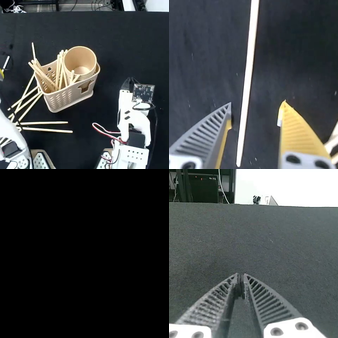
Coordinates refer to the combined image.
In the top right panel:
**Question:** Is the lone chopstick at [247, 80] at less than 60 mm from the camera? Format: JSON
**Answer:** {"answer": false}

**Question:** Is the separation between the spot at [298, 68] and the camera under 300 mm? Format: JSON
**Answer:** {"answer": true}

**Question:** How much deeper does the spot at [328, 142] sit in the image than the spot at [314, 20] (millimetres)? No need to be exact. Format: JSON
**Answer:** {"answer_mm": 44}

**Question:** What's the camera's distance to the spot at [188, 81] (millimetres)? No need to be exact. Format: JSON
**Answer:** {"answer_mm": 150}

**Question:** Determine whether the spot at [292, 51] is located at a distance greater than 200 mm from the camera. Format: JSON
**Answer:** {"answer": false}

